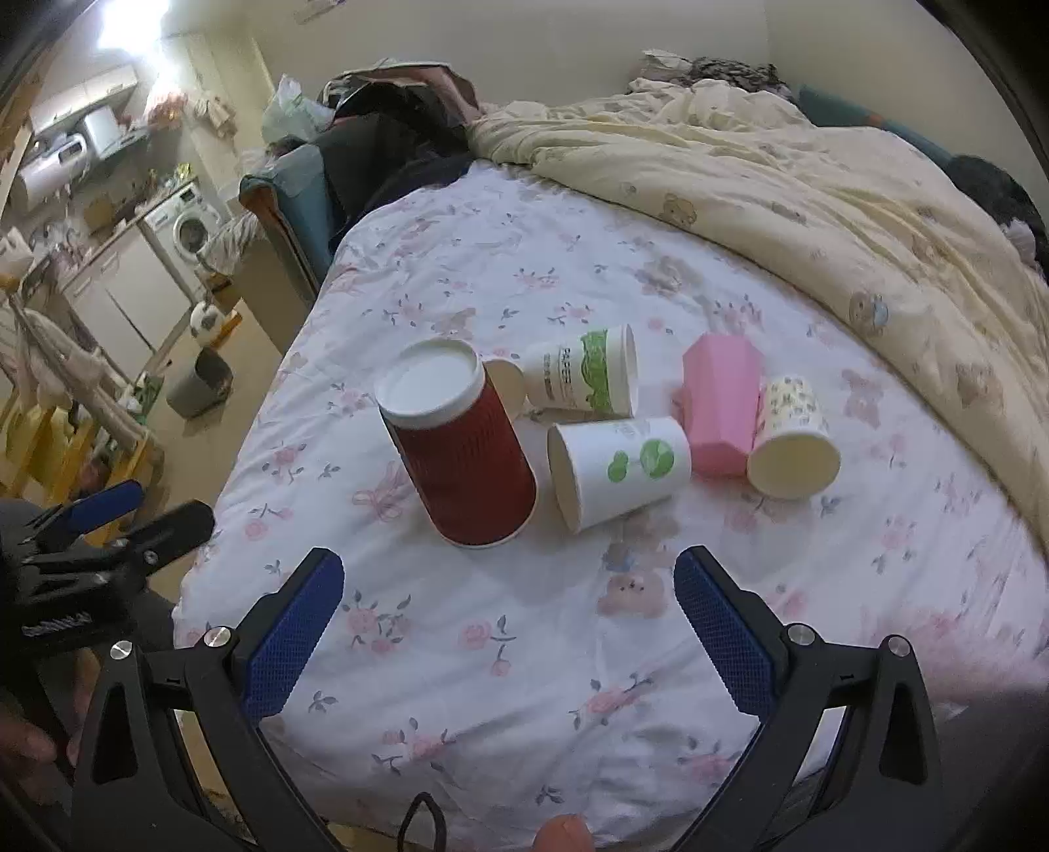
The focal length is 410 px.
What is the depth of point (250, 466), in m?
0.329
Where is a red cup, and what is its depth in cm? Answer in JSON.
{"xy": [459, 453], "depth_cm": 20.8}
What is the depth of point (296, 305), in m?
0.859
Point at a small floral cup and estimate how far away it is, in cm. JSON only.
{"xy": [789, 433], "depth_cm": 20.9}
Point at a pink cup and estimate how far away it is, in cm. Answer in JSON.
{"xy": [717, 413], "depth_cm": 25.0}
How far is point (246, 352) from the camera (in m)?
1.435
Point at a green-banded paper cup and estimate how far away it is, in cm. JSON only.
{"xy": [583, 381], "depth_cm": 28.7}
